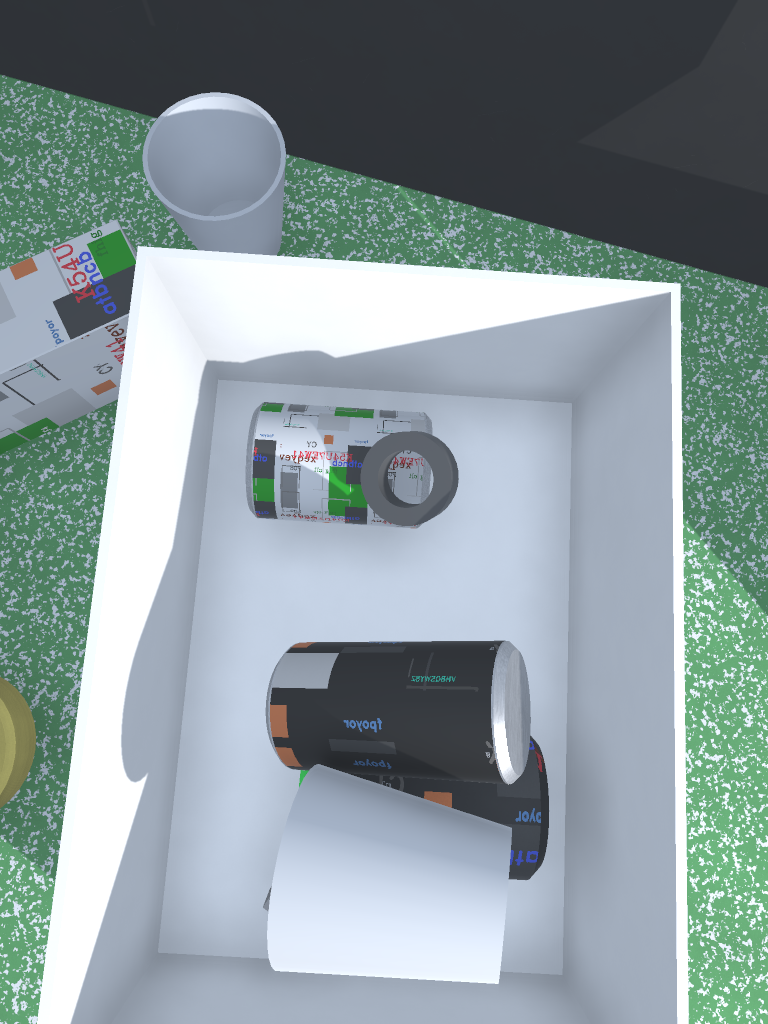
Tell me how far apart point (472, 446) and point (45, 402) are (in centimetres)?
28.3

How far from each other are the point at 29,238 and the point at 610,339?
1.368 ft

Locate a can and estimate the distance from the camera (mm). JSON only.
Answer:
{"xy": [403, 709], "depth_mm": 328}

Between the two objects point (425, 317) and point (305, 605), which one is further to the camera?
point (305, 605)

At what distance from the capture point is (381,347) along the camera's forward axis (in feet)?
1.410

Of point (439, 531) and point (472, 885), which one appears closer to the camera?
point (472, 885)

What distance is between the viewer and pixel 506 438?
0.502m

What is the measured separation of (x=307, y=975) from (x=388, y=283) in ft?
1.299

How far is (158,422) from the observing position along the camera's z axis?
37.4 centimetres

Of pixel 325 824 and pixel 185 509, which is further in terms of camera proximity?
pixel 185 509

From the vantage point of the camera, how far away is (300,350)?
0.442m

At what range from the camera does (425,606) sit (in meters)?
0.480

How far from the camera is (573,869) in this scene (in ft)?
1.429

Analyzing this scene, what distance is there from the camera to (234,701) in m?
0.467

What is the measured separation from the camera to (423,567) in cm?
48.5

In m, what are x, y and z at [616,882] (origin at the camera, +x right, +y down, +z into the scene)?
(0.118, 0.189, 0.364)

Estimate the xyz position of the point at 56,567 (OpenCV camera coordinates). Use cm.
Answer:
(-22.1, 3.7, 48.1)

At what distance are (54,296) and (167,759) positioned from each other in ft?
0.926
